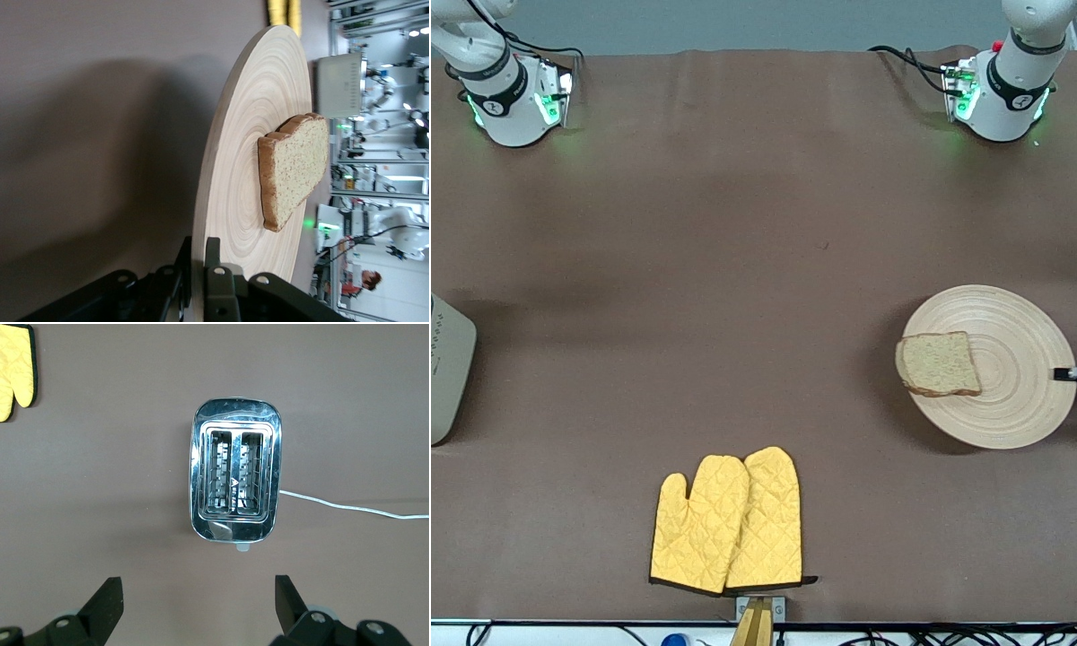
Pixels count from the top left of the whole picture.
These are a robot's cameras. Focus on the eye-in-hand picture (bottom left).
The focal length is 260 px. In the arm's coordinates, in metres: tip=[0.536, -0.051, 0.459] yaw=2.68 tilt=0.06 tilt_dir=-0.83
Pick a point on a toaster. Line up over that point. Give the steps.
Toaster: pixel (234, 481)
Where the gripper would land: (217, 504)
Offset right in the picture ≈ 0.030 m
Offset up in the picture ≈ 0.041 m
Picture right, in the arm's axes = (cos(yaw), sin(yaw)) = (cos(2.68), sin(2.68)) = (-0.895, 0.445)
Picture up, in the arm's axes = (-sin(yaw), cos(yaw)) = (-0.445, -0.895)
Move = offset right · picture right + offset up · picture up = 0.030 · (-0.895, 0.445) + 0.041 · (-0.445, -0.895) = (-0.045, -0.023) m
Target = tip + move = (0.536, -0.051) + (-0.045, -0.023) = (0.491, -0.074) m
Length of the move = √((-0.045)² + (-0.023)²) = 0.051 m
Already lined up (within 0.02 m)? 0.051 ≥ 0.02, so no
